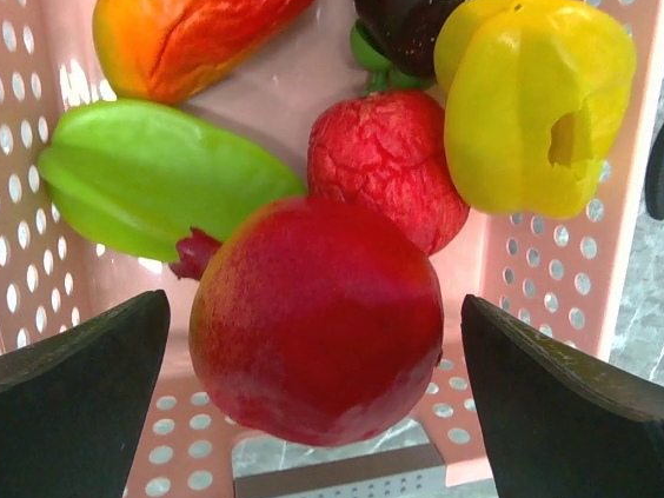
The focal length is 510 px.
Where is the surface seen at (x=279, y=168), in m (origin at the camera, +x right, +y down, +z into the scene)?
(-0.019, -0.029, 0.182)

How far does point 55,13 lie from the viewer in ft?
0.60

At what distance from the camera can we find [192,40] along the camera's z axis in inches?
6.41

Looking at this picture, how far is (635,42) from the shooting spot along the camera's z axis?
0.533 feet

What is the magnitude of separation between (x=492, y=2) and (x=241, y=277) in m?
0.10

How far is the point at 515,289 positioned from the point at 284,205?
0.14 metres

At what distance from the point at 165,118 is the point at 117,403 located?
9.4cm

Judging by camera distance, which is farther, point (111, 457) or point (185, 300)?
point (185, 300)

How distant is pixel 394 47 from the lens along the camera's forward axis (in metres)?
0.17

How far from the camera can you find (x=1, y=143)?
0.15 meters

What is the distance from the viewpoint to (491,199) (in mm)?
169

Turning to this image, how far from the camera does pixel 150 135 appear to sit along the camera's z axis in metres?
0.17

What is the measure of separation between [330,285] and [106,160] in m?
0.09

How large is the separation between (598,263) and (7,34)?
0.709ft

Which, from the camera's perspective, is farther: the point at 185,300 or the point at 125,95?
the point at 185,300

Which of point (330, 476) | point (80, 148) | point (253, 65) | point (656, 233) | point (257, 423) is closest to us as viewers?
point (257, 423)

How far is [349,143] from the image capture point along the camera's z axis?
0.17m

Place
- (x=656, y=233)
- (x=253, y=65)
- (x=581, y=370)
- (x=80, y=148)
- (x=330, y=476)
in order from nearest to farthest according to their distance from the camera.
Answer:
(x=581, y=370)
(x=80, y=148)
(x=330, y=476)
(x=253, y=65)
(x=656, y=233)

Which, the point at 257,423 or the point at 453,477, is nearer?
the point at 257,423

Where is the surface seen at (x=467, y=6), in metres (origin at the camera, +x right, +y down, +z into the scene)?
(0.039, -0.069, 0.143)

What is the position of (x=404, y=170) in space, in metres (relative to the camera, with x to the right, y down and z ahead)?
(0.024, -0.027, 0.172)

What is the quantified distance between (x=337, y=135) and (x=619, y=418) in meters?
0.13

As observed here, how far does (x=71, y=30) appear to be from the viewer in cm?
18.8
